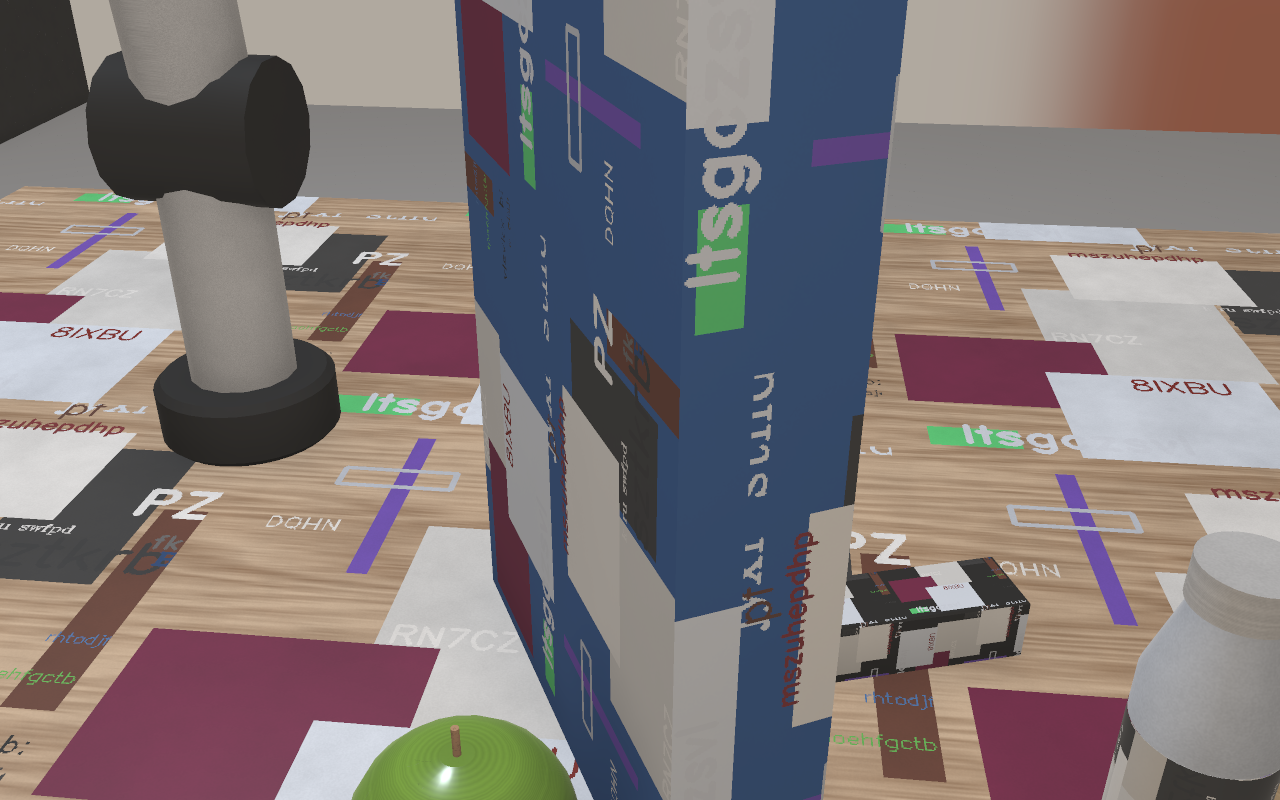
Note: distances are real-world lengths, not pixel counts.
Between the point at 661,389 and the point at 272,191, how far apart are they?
35.4 cm

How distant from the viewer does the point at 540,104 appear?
332 millimetres

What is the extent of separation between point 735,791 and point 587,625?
7.4 centimetres

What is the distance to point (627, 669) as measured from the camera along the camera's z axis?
1.130 ft

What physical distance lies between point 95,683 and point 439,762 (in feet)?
0.660

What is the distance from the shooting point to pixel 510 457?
448mm

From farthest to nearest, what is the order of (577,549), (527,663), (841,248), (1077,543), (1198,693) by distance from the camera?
1. (1077,543)
2. (527,663)
3. (577,549)
4. (1198,693)
5. (841,248)

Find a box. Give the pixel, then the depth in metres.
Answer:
(929, 618), 0.462 metres

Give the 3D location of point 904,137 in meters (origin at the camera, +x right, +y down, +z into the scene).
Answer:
(0.996, -0.988, 4.437)

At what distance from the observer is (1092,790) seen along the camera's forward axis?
0.419m

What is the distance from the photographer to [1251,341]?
0.753 meters

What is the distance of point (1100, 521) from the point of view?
1.870 feet

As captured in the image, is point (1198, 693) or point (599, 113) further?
point (1198, 693)

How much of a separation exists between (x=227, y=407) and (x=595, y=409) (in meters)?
0.329

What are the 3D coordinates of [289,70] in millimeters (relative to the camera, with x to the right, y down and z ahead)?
(-170, -160, 573)

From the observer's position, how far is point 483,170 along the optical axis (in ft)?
1.348

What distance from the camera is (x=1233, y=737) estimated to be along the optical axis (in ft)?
1.014

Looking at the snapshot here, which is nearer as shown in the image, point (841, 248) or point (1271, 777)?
point (841, 248)
